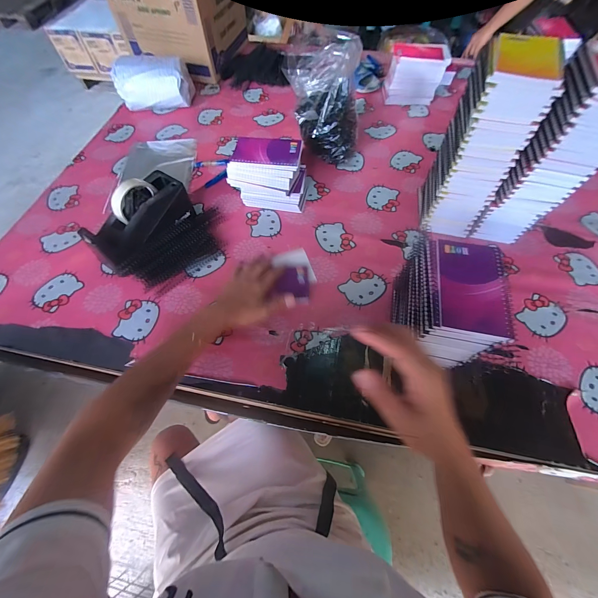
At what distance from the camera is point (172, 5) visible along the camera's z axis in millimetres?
783

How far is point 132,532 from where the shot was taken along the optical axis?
111.1 cm

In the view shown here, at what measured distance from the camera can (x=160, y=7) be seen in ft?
2.630

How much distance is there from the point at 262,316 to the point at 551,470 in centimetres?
50.4

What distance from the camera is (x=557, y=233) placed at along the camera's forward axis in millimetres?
602

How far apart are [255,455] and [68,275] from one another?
51.5 centimetres

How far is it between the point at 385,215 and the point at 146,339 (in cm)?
54.3

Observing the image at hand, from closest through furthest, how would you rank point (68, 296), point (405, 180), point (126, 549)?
point (68, 296) < point (405, 180) < point (126, 549)

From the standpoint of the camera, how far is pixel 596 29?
4.246 ft

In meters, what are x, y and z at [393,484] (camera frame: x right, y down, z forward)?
(0.375, 0.730, 1.121)

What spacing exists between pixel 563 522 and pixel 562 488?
0.134 meters

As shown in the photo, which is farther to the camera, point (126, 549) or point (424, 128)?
point (126, 549)

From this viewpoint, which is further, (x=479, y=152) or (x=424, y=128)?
(x=424, y=128)

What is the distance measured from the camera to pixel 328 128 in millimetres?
647

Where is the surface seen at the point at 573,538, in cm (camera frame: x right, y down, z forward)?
(104.8, 91.4, 108.6)

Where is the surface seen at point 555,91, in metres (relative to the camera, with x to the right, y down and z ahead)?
(0.333, -0.269, 0.369)

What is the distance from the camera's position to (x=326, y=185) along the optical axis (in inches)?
26.92

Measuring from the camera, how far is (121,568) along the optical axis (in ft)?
3.513

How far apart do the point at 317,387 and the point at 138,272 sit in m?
0.389

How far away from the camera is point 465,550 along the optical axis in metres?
0.308

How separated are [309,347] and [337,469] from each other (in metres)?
0.886

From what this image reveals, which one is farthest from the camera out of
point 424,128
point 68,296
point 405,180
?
point 424,128

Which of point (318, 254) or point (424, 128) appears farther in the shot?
point (424, 128)
